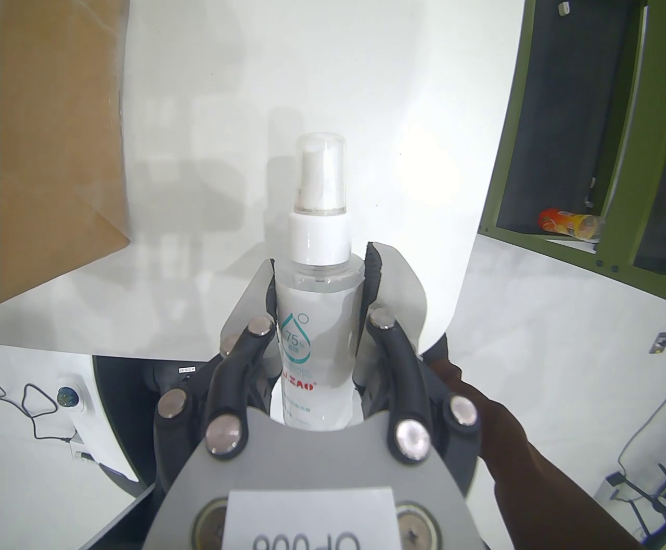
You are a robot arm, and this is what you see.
The real-world distance between the cabinet @ column 520, row 129 and the spray bottle @ column 317, row 313 is approximately 804 mm.
The z-distance from the camera to the cabinet @ column 520, row 129 is 599 mm.
The segment joining the spot at pixel column 268, row 257 and the spot at pixel column 540, row 139 has a length of 831 mm.
The range from the camera to the spray bottle @ column 317, row 313 is 101 mm.
From the lens, the spot at pixel column 86, row 66 is about 100 mm away.
The camera depth at the spot at pixel column 268, row 257 is 160 mm.
